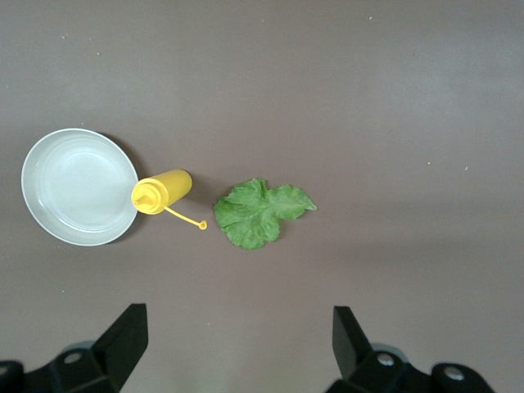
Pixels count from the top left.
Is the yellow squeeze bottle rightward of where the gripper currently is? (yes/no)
no
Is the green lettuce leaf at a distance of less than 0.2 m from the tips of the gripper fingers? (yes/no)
no
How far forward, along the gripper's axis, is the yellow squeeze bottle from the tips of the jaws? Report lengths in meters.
approximately 0.236 m
